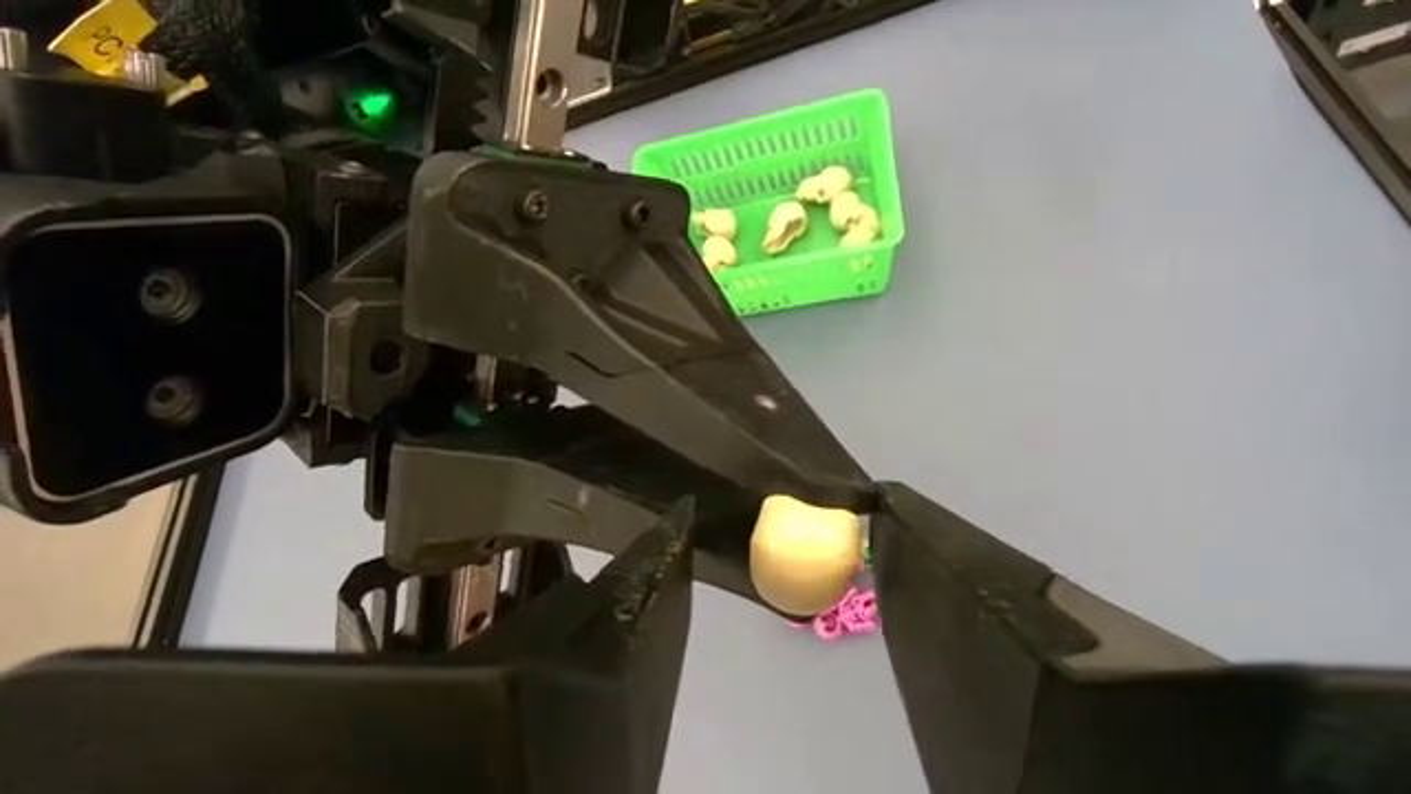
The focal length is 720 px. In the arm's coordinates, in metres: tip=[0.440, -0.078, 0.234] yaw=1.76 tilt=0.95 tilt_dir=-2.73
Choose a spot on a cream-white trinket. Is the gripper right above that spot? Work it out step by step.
Cream-white trinket: at (799, 559)
Where the gripper would land: (778, 528)
Error right in the picture ≈ 0.005 m
Error up in the picture ≈ -0.008 m
Picture right, in the arm's axes = (cos(yaw), sin(yaw)) = (cos(1.76), sin(1.76)) = (-0.188, 0.982)
Picture up, in the arm's axes = (-sin(yaw), cos(yaw)) = (-0.982, -0.188)
Move = error right × picture right + error up × picture up = 0.005 × (-0.188, 0.982) + (-0.008) × (-0.982, -0.188) = (0.007, 0.006) m
Goal = tip + move = (0.440, -0.078) + (0.007, 0.006) = (0.447, -0.072) m
Length of the move = √(0.007² + 0.006²) = 0.009 m
Lined up (within 0.02 m)? 0.009 < 0.02, so yes
